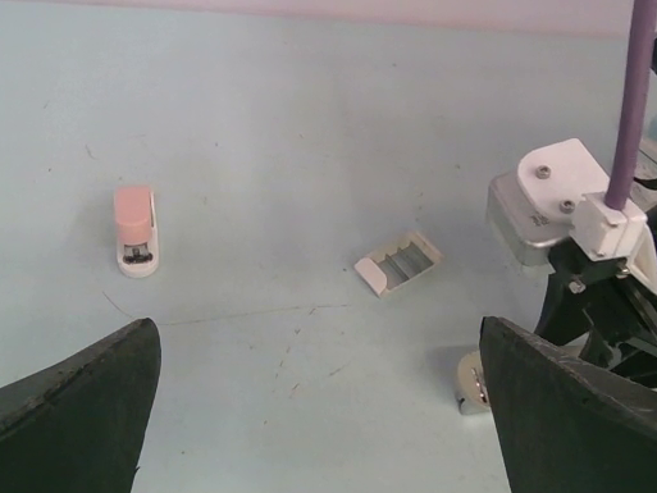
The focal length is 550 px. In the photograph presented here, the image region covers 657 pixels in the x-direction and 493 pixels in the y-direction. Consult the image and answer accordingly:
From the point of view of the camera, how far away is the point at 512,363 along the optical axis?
0.407 feet

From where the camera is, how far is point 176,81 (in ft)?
1.71

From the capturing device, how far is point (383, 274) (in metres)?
0.41

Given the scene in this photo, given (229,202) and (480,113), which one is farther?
(480,113)

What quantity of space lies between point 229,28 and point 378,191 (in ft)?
0.89

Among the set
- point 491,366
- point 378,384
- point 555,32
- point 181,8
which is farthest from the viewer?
point 555,32

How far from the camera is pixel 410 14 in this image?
66.3 centimetres

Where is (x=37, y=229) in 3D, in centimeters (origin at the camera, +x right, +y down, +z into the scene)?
(-20.6, -1.2, 38.8)

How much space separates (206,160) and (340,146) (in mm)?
119

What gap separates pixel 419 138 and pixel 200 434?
335 millimetres

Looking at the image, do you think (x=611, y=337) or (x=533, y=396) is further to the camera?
(x=611, y=337)

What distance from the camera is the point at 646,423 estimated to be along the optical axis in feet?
0.25

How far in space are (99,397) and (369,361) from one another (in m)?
0.27

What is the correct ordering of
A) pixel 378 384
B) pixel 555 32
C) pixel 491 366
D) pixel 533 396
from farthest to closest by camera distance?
pixel 555 32 → pixel 378 384 → pixel 491 366 → pixel 533 396

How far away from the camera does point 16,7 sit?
0.56 meters

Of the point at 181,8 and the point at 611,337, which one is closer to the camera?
the point at 611,337

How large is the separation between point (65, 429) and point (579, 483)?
88 mm

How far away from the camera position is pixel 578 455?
0.09 meters

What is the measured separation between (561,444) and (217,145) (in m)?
0.42

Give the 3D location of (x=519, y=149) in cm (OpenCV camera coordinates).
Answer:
(18.4, -9.4, 53.4)

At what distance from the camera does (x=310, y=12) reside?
2.104 ft

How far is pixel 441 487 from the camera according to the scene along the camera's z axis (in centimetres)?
31.4

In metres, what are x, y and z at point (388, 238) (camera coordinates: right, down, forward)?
(0.047, -0.006, 0.434)
